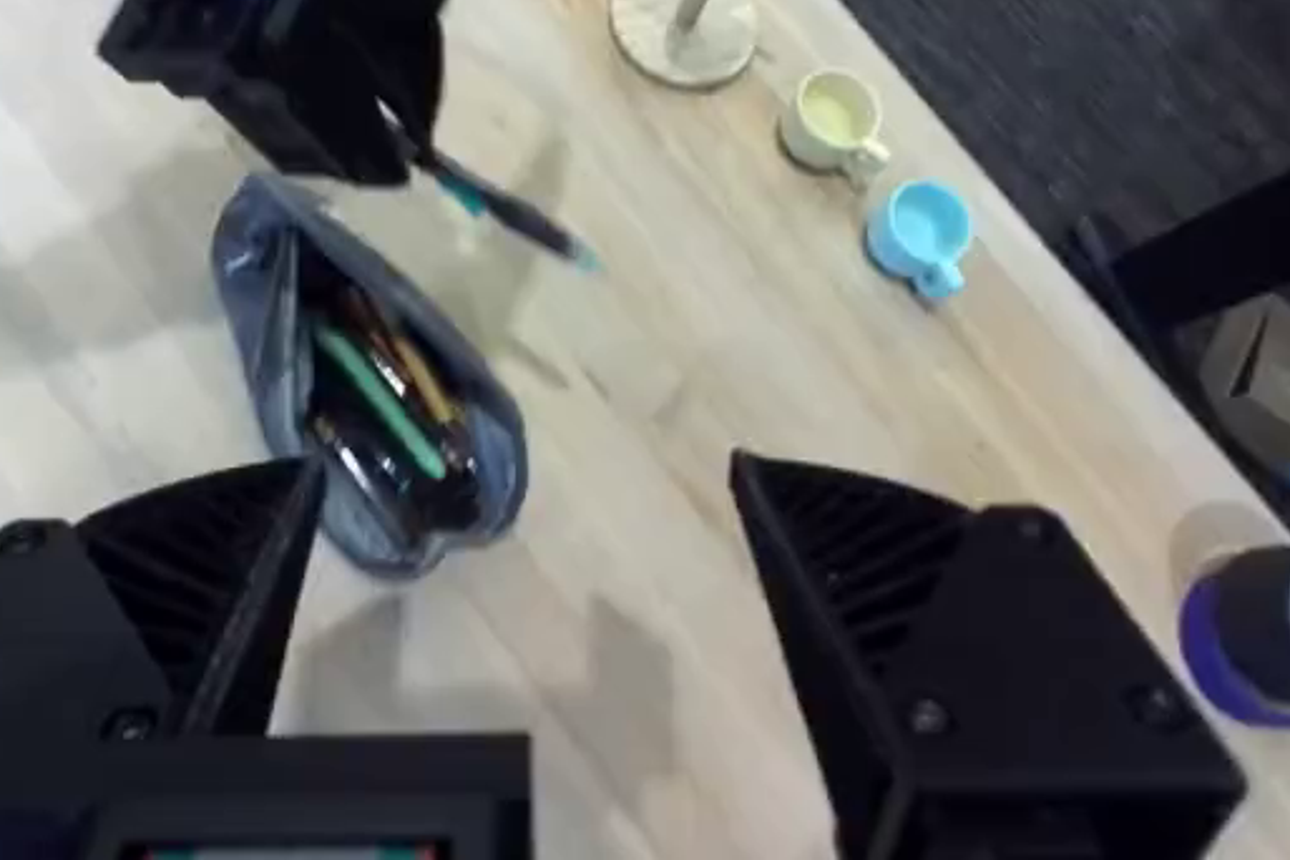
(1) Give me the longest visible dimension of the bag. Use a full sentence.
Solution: In the real world, the longest dimension of the bag is about 8.7 inches.
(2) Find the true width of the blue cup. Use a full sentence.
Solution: The breadth of the blue cup is about 2.2 inches.
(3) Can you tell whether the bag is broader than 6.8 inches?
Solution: no
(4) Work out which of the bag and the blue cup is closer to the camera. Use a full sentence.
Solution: Of the bag and the blue cup, the lower depth value goes to the bag.
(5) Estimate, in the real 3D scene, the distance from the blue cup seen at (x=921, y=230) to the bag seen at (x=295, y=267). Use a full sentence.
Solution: The distance separating the blue cup seen at (x=921, y=230) and the bag seen at (x=295, y=267) is roughly 15.2 inches.
